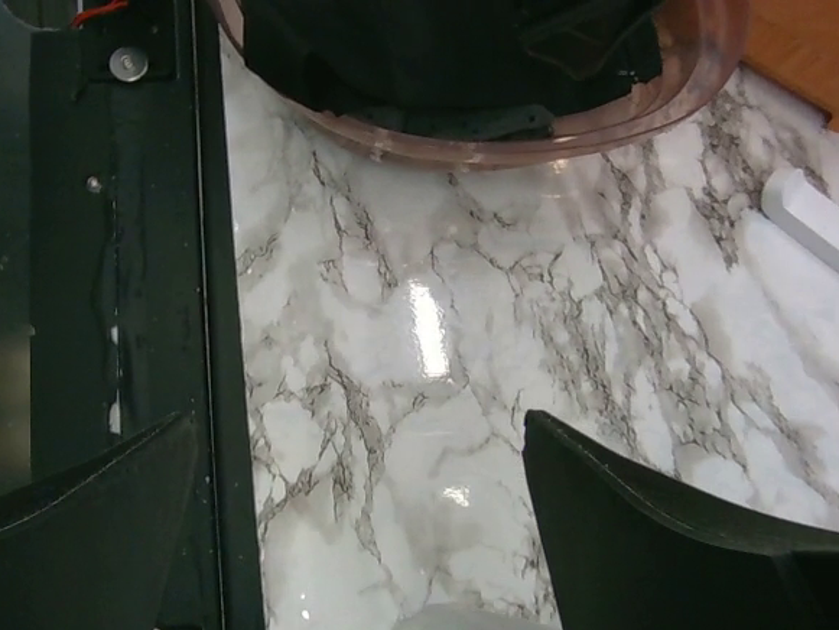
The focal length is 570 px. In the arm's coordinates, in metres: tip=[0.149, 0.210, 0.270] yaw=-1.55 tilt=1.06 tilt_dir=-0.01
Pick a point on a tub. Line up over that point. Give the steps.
Tub: pixel (695, 74)
Where the gripper would land: (355, 447)
Gap right in the picture ≈ 0.216 m
Gap up in the picture ≈ 0.228 m
Picture right, in the arm's axes = (cos(yaw), sin(yaw)) = (cos(-1.55), sin(-1.55)) = (0.021, -1.000)
Picture up, in the arm's axes = (-sin(yaw), cos(yaw)) = (1.000, 0.021)
Move = gap right * picture right + gap up * picture up = 0.216 * (0.021, -1.000) + 0.228 * (1.000, 0.021) = (0.233, -0.211) m
Target = tip + move = (0.149, 0.210) + (0.233, -0.211) = (0.382, -0.001) m
Length of the move = sqrt(0.233^2 + (-0.211)^2) = 0.314 m
Lined up before the move (within 0.02 m)? 0.314 >= 0.02, so no
